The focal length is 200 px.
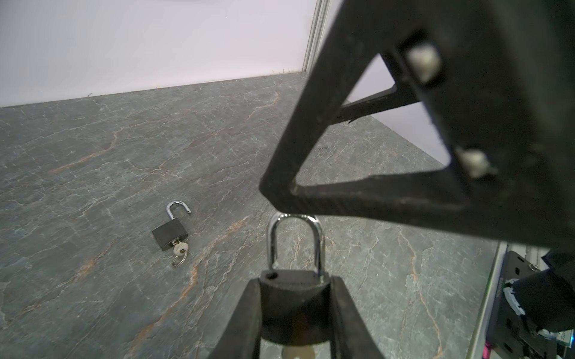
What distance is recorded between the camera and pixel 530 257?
372mm

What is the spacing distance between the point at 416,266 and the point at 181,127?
483mm

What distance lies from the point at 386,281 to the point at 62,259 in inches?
15.71

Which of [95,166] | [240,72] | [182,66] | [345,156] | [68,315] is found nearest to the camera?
[68,315]

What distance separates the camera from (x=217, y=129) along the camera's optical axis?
431 mm

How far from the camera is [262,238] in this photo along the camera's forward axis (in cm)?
28.9

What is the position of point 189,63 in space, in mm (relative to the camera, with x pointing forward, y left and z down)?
(529, 267, -278)

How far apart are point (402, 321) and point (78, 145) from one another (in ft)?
1.77

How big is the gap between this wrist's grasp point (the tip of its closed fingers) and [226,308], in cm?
17.4

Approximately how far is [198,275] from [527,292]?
44.4 cm

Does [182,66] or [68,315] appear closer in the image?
[68,315]

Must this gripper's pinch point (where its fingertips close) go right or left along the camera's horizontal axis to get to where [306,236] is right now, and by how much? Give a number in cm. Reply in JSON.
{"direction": "right", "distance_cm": 2.4}

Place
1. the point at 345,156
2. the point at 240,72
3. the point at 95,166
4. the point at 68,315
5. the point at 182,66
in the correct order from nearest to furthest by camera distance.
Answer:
the point at 68,315
the point at 95,166
the point at 345,156
the point at 182,66
the point at 240,72

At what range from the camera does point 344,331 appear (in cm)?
6.5

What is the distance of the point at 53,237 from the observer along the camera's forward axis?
23.7 cm

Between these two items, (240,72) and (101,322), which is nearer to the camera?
(101,322)

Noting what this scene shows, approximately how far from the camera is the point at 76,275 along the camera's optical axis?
8.57 inches

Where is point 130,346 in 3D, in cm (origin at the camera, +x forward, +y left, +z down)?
(19.1, 15.3, 15.1)

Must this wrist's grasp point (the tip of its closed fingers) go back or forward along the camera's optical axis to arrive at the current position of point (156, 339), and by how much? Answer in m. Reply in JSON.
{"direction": "forward", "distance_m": 0.104}

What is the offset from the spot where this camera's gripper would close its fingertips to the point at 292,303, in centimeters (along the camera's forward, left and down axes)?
(-1.3, -0.1, -0.3)

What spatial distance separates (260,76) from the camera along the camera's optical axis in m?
0.70

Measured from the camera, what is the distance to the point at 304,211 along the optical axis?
0.07 m

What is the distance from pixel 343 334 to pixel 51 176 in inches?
16.60

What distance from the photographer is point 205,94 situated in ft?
1.68

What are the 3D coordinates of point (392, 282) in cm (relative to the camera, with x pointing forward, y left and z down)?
(28.7, -14.4, 14.0)

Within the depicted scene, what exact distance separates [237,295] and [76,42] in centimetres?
53.0

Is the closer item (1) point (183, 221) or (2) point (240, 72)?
(1) point (183, 221)
